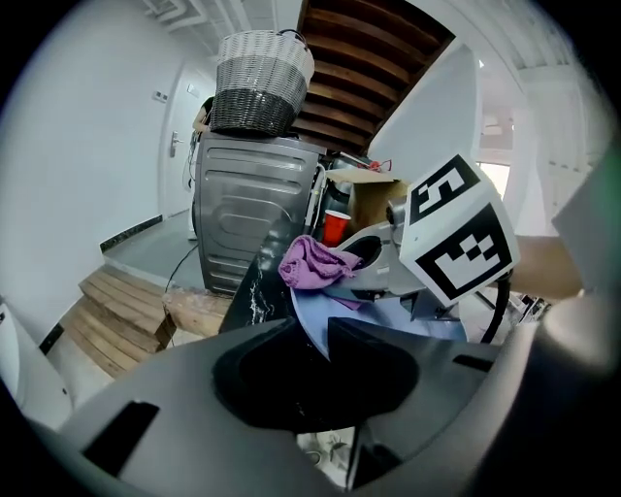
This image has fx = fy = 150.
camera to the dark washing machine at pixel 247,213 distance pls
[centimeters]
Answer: Approximately 58.9 centimeters.
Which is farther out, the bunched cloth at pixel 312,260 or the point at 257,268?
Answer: The point at 257,268.
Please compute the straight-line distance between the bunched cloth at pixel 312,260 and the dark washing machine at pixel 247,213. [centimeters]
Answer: Approximately 55.6 centimeters.
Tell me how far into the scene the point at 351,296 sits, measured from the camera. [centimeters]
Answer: Approximately 14.4 centimeters.
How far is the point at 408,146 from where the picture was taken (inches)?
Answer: Approximately 48.8 inches.
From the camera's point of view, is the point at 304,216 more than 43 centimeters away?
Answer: Yes.
